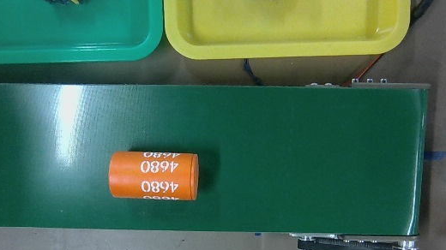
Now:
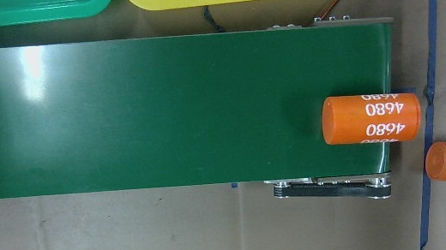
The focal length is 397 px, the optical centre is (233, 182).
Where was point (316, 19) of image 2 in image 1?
[354, 80]
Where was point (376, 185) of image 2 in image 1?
[403, 247]
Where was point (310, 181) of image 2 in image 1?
[335, 237]
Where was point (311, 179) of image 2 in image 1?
[337, 235]
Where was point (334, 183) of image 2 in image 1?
[361, 242]
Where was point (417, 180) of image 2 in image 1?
[444, 245]
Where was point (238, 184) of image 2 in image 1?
[262, 234]
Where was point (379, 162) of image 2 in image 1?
[408, 224]
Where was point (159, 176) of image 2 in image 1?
[185, 220]
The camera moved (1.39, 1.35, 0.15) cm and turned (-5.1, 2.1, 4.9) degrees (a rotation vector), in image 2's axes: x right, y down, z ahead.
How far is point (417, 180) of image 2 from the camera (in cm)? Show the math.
Match in image 1: (444, 245)
Lens distortion: small
Without the rotation = (444, 245) rotated by (5.1, -2.1, -4.9) degrees = (427, 191)
Parallax in y = 191 - 180 = 11 px
Pixels from centre = 191 - 182 = 9 px
Depth = (focal length · move down - pixels from centre · move ahead) / parallax = (397 · 1.35 - 9 · 0.15) / 11 = (535.95 - 1.35) / 11 = 534.6 / 11 = 48.6 cm
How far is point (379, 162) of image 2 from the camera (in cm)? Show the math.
Match in image 1: (408, 224)
Lens distortion: small
Without the rotation = (408, 224) rotated by (5.1, -2.1, -4.9) degrees = (392, 174)
Parallax in x = 392 - 379 = 13 px
Pixels from centre = 392 - 233 = 159 px
Depth = (focal length · move right - pixels from centre · move ahead) / parallax = (397 · 1.39 - 159 · 0.15) / 13 = (551.83 - 23.85) / 13 = 527.98 / 13 = 40.6 cm
